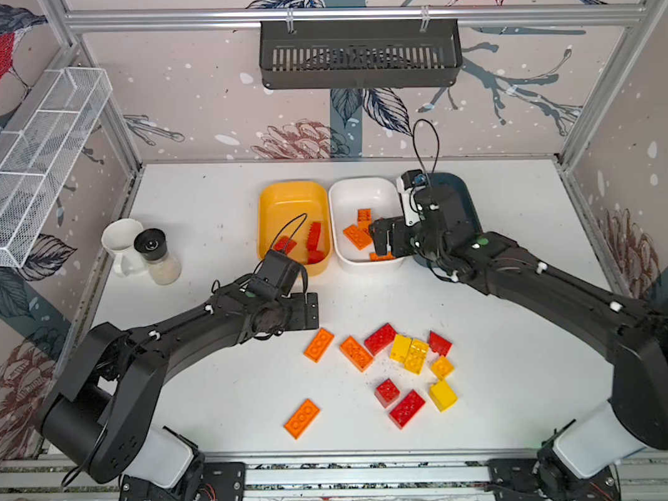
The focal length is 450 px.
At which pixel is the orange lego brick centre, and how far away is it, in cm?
(351, 348), 89.8 cm
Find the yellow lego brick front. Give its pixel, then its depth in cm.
(443, 396), 82.7 cm
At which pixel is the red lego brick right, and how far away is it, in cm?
(440, 345), 88.2 cm
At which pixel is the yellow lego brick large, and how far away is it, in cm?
(413, 353), 88.5 cm
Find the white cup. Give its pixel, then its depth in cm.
(119, 237), 95.8 cm
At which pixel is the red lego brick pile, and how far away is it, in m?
(376, 342), 0.892 m
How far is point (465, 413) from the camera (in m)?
0.83
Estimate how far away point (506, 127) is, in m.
1.21
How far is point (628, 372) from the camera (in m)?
0.45
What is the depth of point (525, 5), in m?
0.95
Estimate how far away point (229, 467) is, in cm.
76.1
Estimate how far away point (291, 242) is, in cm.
103.8
